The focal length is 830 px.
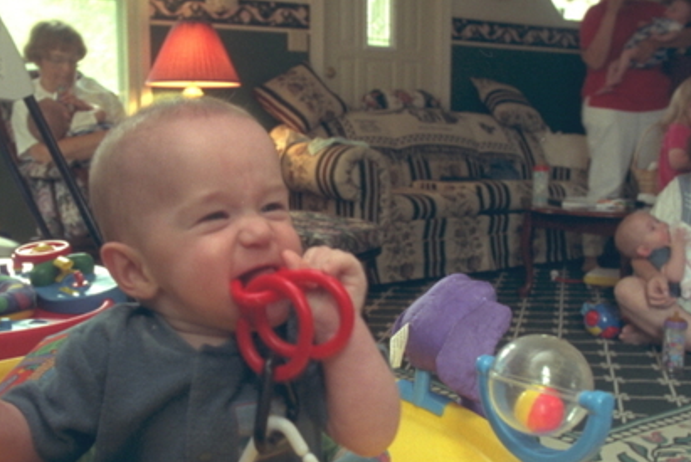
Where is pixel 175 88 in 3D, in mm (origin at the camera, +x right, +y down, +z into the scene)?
(-960, -805, 4642)

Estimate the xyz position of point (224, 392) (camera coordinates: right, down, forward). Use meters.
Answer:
(-0.11, 0.15, 0.74)

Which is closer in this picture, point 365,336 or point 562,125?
point 365,336

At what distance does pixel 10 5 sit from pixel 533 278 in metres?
3.11

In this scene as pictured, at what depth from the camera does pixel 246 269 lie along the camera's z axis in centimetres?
71

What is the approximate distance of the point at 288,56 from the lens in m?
5.21

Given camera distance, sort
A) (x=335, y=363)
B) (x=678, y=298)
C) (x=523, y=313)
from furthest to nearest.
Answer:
(x=523, y=313) > (x=678, y=298) > (x=335, y=363)

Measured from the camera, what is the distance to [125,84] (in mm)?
4621

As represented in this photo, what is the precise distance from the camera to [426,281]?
4564 millimetres

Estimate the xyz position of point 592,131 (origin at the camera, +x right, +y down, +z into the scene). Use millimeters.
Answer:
(1515, -609, 5414)

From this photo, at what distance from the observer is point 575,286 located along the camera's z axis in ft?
15.0

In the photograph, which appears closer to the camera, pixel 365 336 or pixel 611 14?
pixel 365 336

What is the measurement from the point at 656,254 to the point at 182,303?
2705 mm

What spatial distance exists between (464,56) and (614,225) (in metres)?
2.52

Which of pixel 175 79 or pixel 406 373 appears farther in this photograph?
pixel 175 79

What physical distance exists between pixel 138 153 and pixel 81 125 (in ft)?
9.22

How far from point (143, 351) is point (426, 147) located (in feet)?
14.5

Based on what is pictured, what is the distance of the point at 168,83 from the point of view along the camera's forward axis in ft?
13.7

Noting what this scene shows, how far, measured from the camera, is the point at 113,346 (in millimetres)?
755

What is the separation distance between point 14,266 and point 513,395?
1550 mm

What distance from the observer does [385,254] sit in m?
4.28

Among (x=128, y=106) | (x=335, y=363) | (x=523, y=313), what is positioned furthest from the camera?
(x=128, y=106)

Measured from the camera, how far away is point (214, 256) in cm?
71
